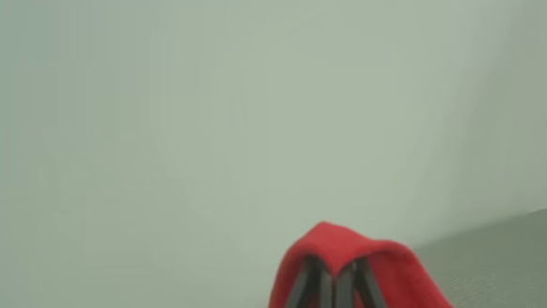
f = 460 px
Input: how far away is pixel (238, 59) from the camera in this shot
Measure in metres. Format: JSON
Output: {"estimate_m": 0.572}
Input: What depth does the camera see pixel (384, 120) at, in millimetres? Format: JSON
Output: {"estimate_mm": 774}
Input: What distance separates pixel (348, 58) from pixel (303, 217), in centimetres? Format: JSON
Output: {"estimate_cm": 24.1}
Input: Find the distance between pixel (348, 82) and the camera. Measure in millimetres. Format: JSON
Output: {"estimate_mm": 698}
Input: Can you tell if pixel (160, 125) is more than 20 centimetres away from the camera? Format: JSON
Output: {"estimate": true}
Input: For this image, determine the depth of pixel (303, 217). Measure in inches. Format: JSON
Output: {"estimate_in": 27.7}
